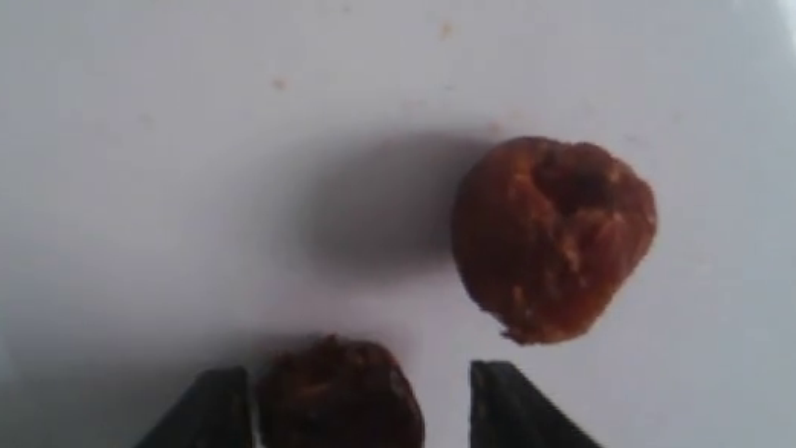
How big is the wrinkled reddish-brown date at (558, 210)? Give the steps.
Real span ≈ 2.7 cm
Endpoints: (486, 309), (603, 150)
Span in the image = √((603 − 486)² + (309 − 150)²) = 197 px
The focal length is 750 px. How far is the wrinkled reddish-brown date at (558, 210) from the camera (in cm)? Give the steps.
Depth = focal length × real span ÷ span in the image = 750 × 2.7 ÷ 197 = 10.3 cm
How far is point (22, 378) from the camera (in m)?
0.12
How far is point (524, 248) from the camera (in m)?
0.10
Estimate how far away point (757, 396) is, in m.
0.15
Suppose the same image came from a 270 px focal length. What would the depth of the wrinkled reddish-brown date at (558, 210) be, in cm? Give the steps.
Depth = focal length × real span ÷ span in the image = 270 × 2.7 ÷ 197 = 3.7 cm
